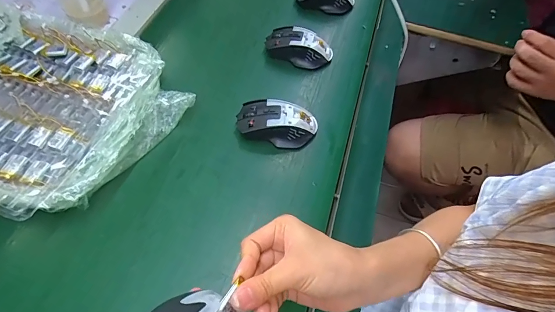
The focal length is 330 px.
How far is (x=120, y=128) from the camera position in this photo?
430mm

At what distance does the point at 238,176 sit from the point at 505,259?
0.315m

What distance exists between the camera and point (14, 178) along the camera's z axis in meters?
0.383

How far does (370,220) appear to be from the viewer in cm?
43.5

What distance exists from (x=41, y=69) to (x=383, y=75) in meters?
0.531

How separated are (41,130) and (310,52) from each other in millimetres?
407

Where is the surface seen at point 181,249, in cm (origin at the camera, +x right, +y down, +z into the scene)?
(-11.4, 11.1, 39.9)

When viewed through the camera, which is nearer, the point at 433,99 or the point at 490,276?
the point at 490,276

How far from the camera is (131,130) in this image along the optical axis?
430mm

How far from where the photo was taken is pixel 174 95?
0.515 meters

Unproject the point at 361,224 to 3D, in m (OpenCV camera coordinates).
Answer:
(0.108, 0.089, 0.431)

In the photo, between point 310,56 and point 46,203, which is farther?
point 310,56

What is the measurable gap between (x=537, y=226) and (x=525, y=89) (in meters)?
0.490

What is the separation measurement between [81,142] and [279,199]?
261mm

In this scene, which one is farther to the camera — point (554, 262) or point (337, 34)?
point (337, 34)

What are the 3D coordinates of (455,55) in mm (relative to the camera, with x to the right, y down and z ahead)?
(367, -208, 689)

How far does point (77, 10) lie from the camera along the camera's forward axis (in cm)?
57.0

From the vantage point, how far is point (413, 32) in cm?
67.2

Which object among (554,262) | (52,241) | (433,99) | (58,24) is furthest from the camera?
(433,99)

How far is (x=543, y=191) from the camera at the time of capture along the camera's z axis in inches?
8.26

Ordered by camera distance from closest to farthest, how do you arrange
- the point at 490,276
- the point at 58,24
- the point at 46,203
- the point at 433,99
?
the point at 490,276, the point at 46,203, the point at 58,24, the point at 433,99

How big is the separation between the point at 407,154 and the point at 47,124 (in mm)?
687

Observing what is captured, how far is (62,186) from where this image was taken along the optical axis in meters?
0.386
